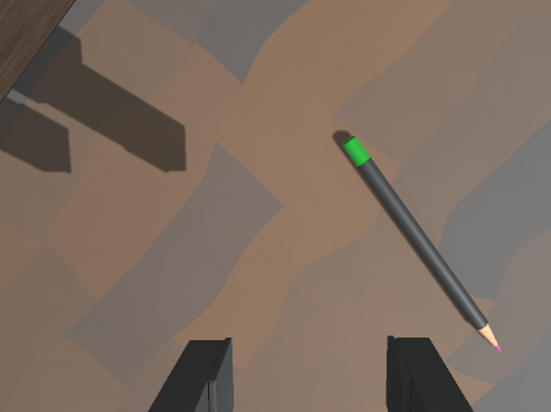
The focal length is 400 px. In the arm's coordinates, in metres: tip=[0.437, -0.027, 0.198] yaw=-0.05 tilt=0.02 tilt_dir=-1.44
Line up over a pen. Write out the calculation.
Pen: at (418, 238)
Going straight down, the gripper lands at: (308, 253)
Error right in the image ≈ 0.057 m
Error up in the image ≈ 0.010 m
Image right, in the arm's axes = (cos(yaw), sin(yaw)) = (cos(-0.05), sin(-0.05)) = (0.999, -0.050)
Image up, in the arm's axes = (-sin(yaw), cos(yaw)) = (0.050, 0.999)
Move = error right × image right + error up × image up = 0.057 × (0.999, -0.050) + 0.010 × (0.050, 0.999) = (0.057, 0.007) m
Target = tip + move = (0.437, -0.027) + (0.057, 0.007) = (0.494, -0.020) m
Length of the move = √(0.057² + 0.007²) = 0.057 m
Lined up already (within 0.02 m)? 0.057 ≥ 0.02, so no
